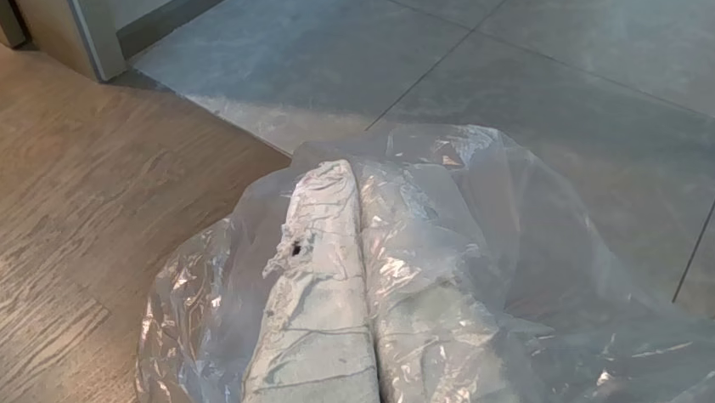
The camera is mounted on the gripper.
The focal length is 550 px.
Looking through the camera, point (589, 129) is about 118.8 centimeters away.
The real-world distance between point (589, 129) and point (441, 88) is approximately 32.0 centimeters.
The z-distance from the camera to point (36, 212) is 96.6 centimeters.
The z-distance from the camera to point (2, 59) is 126.6 centimeters.
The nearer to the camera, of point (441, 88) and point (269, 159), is point (269, 159).
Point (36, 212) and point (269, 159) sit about 45.1 centimeters from each other.
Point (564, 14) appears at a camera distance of 149.2 centimeters.
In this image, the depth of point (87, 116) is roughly 114.1 centimeters.
